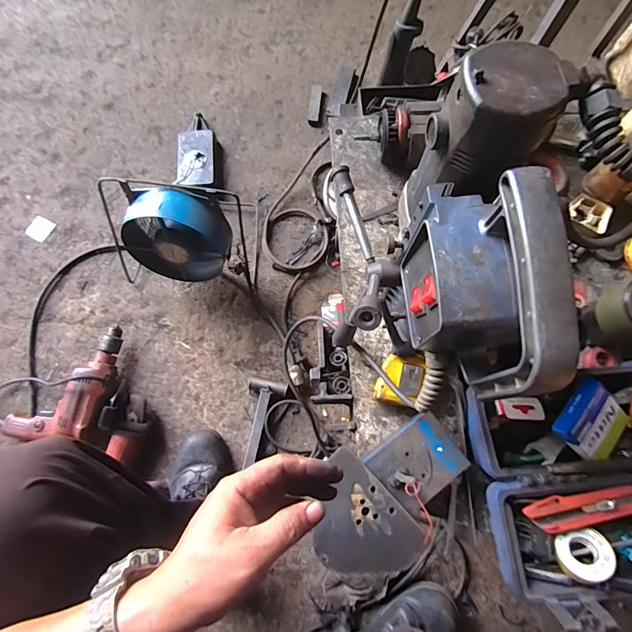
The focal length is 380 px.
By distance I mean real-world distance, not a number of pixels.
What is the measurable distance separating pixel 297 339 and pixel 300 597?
0.497m

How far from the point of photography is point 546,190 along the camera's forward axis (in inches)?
9.97

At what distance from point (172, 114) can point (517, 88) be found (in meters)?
1.024

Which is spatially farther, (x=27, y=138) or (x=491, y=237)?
(x=27, y=138)

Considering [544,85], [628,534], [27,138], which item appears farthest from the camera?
[27,138]

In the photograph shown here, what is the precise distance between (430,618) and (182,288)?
821mm

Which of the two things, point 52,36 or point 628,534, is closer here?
point 628,534

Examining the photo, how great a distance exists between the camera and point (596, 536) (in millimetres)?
404

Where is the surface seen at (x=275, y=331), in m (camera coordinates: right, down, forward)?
(-0.093, 0.035, 0.870)

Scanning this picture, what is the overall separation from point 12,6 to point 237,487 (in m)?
1.573

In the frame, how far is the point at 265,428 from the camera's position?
2.566 feet

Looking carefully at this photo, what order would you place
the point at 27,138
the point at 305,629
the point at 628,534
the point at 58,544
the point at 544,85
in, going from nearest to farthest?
the point at 544,85, the point at 58,544, the point at 628,534, the point at 305,629, the point at 27,138

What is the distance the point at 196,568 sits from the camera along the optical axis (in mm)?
250

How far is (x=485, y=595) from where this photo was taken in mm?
706

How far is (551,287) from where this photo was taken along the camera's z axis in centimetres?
24.2

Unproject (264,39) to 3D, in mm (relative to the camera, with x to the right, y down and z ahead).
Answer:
(-152, -824, 1119)

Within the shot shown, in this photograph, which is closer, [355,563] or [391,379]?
[355,563]

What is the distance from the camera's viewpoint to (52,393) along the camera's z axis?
0.821 meters

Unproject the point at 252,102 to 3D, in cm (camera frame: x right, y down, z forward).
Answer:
(-18.0, -60.3, 106.2)

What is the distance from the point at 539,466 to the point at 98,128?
1.241 metres

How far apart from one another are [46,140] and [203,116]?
42.2 cm

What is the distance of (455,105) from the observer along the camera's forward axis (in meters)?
0.286

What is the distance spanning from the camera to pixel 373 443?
508mm
